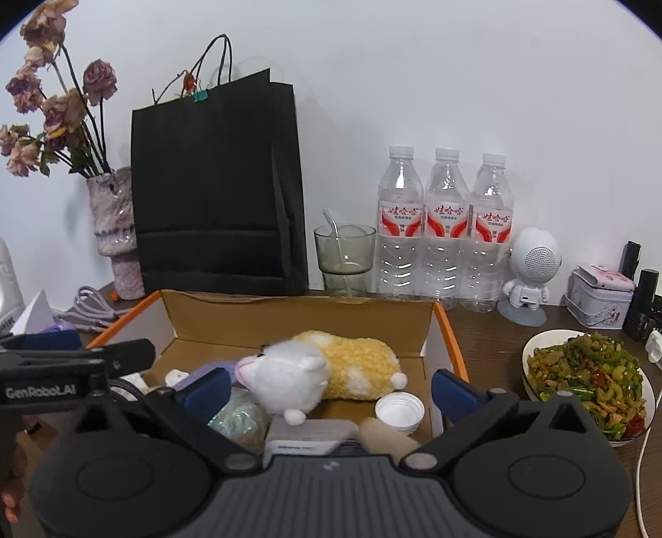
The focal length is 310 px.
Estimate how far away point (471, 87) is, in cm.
32.6
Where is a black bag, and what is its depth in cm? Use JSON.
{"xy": [217, 163], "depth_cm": 34.8}
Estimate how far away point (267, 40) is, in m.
0.346
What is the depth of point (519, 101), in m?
0.315
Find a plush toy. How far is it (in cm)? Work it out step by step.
Location: (364, 365)
Edges: (349, 398), (350, 339)
Apparent size = √((350 - 349)² + (398 - 339)²) = 59 px
Physical size ≈ 5.1 cm
Depth = focal length × physical size / apparent size = 310 × 5.1 / 59 = 26.8 cm
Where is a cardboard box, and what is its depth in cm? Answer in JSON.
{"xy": [191, 329], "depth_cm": 36.1}
